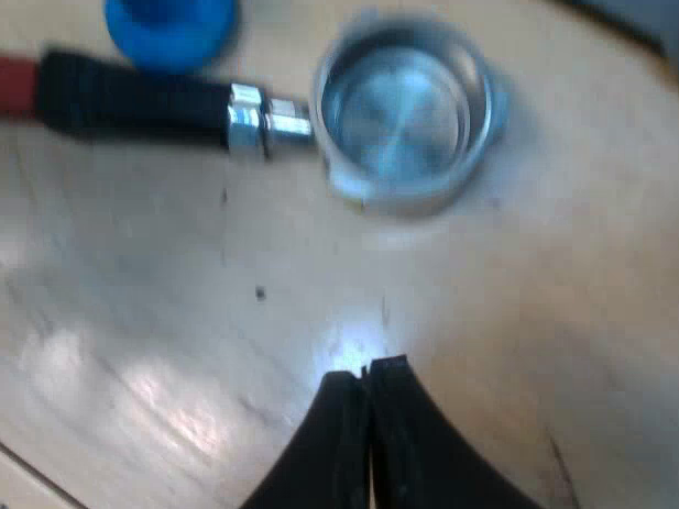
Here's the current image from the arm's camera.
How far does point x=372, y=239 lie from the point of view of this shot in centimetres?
approx. 24.9 cm

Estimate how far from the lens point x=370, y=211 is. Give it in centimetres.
approx. 25.0 cm

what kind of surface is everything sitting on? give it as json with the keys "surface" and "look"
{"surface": "tabletop", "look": "light brown and wood-like, scuffed, with shiny reflections"}

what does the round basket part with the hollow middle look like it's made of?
shiny silver metal

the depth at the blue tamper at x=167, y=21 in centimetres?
approx. 24.5 cm

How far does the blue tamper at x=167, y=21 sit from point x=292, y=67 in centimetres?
approx. 4.7 cm

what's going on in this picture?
a dark gripper points toward a portafilter with a black and red handle, lying on a worn, shiny surface next to a round blue object.

